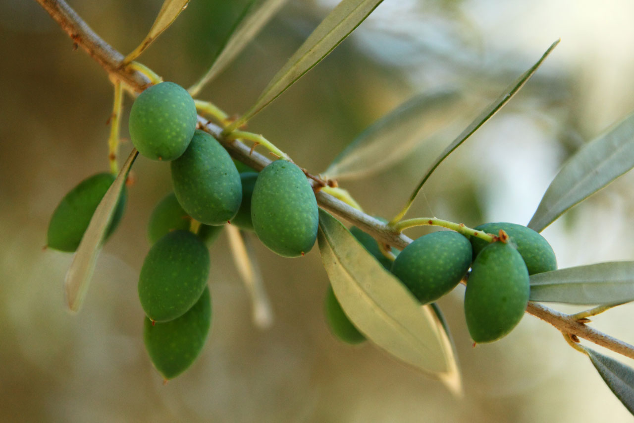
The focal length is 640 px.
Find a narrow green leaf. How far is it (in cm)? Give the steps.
Position in the image: (477, 124)
Edges: (392, 220), (558, 40)
Span in the image = sqrt((558 - 392)**2 + (220 - 40)**2) = 245 px
True span ~ 5.3 cm
Depth = focal length * true span / span in the image = 640 * 5.3 / 245 = 13.8 cm
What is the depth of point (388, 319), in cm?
12.4
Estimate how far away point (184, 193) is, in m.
0.138
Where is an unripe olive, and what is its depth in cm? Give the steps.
Position in the image: (495, 293)
Edges: (486, 341), (505, 244)
Span in the image = sqrt((505 - 486)**2 + (341 - 244)**2) = 99 px
True span ~ 2.0 cm
Depth = focal length * true span / span in the image = 640 * 2.0 / 99 = 12.9 cm
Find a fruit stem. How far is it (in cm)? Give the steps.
Position in the image: (444, 225)
Edges: (394, 225), (494, 237)
Span in the image = sqrt((494 - 394)**2 + (237 - 225)**2) = 101 px
True span ~ 2.2 cm
Depth = focal length * true span / span in the image = 640 * 2.2 / 101 = 13.9 cm
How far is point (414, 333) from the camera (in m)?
0.119
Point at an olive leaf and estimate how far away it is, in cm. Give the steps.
Position in the image: (385, 306)
Edges: (319, 223), (461, 391)
Span in the image = sqrt((461 - 319)**2 + (391 - 223)**2) = 220 px
True span ~ 4.3 cm
Depth = focal length * true span / span in the image = 640 * 4.3 / 220 = 12.5 cm
